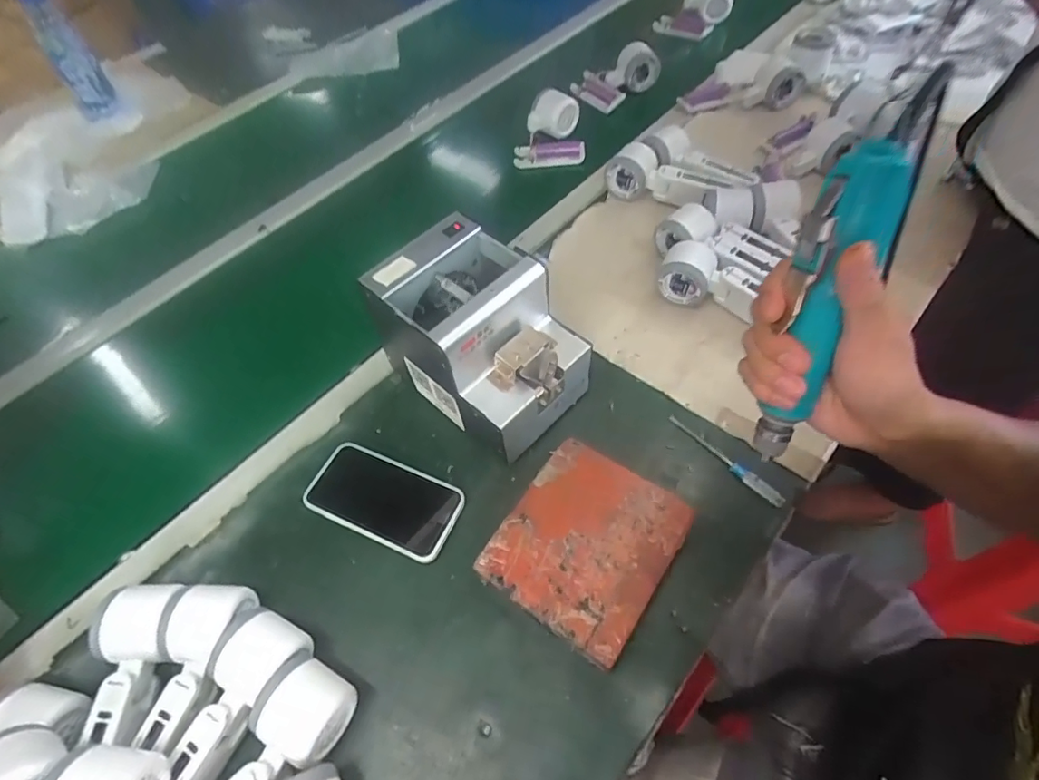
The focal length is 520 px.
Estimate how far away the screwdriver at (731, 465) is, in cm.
49.5
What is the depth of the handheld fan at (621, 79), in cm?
84.4
